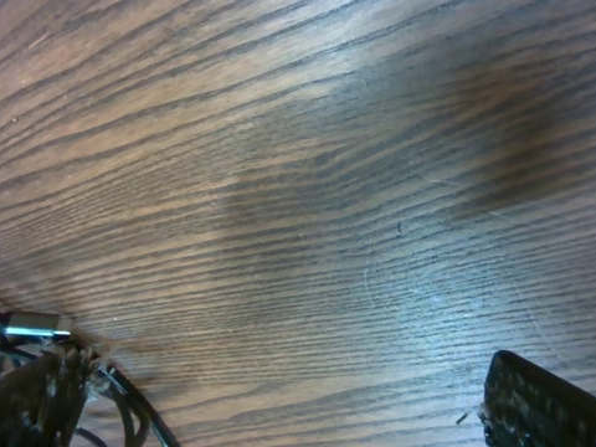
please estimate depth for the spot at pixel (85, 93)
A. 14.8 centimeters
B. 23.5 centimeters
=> A.
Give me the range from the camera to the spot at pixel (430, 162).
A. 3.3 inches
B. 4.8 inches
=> B.
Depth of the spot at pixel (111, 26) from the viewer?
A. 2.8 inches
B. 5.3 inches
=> B.
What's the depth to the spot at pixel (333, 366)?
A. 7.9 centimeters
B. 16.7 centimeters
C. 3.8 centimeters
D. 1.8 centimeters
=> B.
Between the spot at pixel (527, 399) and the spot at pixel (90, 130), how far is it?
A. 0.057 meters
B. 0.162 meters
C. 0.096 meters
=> B.
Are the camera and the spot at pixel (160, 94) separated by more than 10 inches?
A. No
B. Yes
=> A.
